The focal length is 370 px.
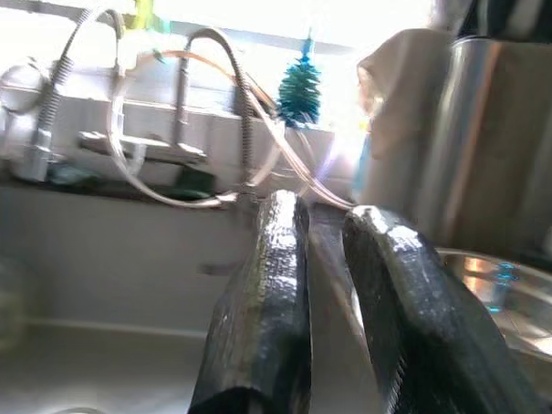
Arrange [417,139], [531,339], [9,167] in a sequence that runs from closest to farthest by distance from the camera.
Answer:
[531,339] < [417,139] < [9,167]

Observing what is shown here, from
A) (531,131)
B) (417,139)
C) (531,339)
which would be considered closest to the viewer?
(531,339)

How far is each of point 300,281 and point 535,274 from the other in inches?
11.68

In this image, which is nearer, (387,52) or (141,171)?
(387,52)

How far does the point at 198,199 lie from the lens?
54.7 cm

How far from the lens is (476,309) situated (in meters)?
0.06

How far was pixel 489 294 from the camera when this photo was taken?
0.963 ft

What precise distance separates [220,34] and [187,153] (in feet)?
0.58

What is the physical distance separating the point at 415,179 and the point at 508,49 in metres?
0.15

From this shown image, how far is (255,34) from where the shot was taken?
576 millimetres

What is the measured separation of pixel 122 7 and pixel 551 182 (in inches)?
23.01

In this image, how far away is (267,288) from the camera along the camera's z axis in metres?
0.06

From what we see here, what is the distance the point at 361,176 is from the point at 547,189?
21.0 cm

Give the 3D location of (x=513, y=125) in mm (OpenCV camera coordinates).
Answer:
(226, -78, 346)

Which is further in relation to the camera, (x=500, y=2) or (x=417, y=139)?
(x=417, y=139)

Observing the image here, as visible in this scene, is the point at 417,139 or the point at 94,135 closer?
the point at 417,139

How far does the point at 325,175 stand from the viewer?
58.3 cm

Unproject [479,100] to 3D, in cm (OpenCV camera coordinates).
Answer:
(19.6, -10.3, 34.9)

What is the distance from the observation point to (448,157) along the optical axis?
369 millimetres

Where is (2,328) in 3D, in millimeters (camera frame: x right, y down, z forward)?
(-399, 177, 526)

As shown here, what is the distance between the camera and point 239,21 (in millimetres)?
571

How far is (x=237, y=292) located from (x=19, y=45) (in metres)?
0.69

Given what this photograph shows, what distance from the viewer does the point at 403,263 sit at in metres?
0.07
